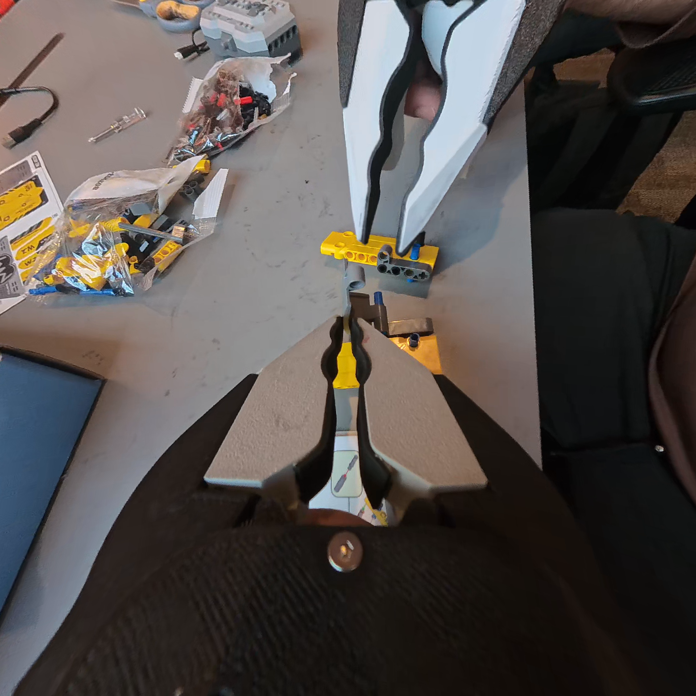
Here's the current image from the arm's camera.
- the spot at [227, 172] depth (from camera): 23.4 centimeters.
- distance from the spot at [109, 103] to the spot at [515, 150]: 41.7 centimeters.
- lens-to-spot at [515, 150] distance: 21.5 centimeters.
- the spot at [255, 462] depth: 6.8 centimeters.
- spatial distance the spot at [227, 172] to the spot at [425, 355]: 21.4 centimeters.
